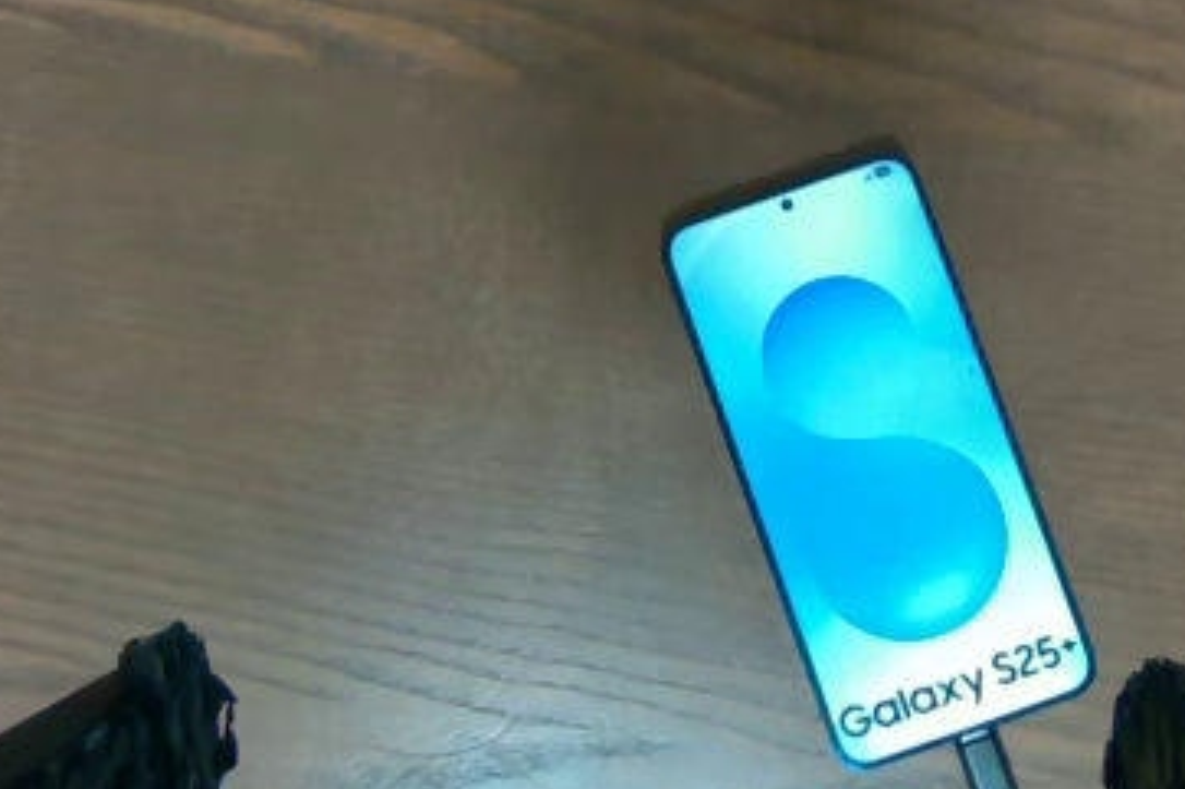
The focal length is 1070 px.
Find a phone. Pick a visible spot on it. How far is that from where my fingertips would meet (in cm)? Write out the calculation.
Where the fingertips would meet: pixel (655, 725), depth ≈ 9.5 cm
Phone: pixel (931, 607), depth ≈ 28.6 cm
Ahead = object depth − fingertip depth = 28.6 − 9.5 = 19.1 cm
Right of the fingertips ≈ 7.2 cm
Down from the fingertips ≈ 3.6 cm
Total distance = √(ahead² + right² + down²) = √(19.1² + 7.2² + 3.6²) = 20.7 cm
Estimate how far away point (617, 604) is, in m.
0.30
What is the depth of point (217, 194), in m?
0.31
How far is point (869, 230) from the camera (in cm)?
29.5
